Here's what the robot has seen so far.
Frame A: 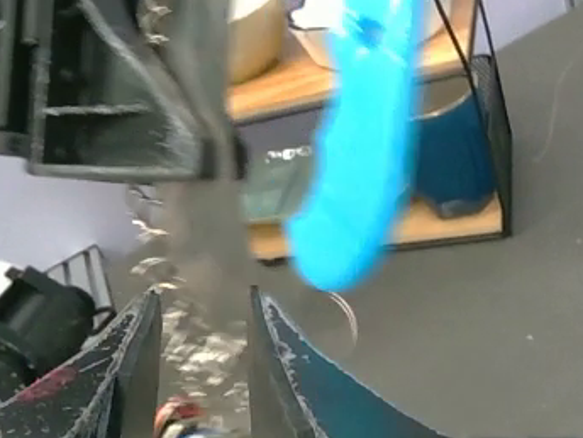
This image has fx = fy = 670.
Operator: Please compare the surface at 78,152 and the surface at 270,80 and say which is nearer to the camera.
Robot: The surface at 78,152
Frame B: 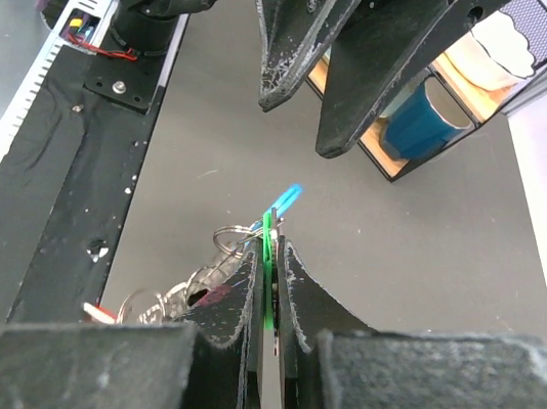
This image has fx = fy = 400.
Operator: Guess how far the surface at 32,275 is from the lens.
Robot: 33.7 centimeters
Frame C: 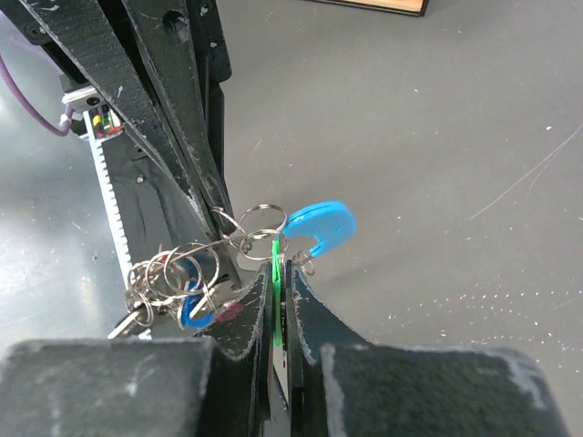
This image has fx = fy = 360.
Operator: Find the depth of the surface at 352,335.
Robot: 7.8 centimeters
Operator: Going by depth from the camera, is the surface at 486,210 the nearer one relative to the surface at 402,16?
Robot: Yes
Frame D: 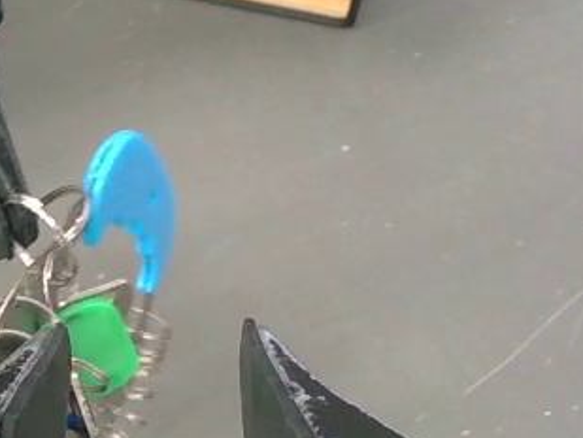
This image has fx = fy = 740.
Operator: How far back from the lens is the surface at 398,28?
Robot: 57.7 centimeters
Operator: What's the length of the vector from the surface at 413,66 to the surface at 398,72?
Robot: 1.4 centimeters
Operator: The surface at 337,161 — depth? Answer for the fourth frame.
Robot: 50.0 centimeters
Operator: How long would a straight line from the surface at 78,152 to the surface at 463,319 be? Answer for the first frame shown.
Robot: 36.4 centimeters
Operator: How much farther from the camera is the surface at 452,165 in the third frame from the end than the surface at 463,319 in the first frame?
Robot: 17.8 centimeters
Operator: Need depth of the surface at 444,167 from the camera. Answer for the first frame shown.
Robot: 56.2 centimeters
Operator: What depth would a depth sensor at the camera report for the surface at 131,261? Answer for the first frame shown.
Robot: 78.2 centimeters
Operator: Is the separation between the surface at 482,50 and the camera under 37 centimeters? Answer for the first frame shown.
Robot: No
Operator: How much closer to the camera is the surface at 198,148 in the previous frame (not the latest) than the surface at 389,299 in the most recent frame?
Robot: 31.3 centimeters
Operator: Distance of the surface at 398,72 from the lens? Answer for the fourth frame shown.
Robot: 55.2 centimeters
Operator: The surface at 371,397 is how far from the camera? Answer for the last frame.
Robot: 41.3 centimeters
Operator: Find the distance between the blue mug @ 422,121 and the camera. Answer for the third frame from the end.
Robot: 51.8 centimeters
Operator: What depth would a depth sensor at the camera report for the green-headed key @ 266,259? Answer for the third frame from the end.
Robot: 12.5 centimeters
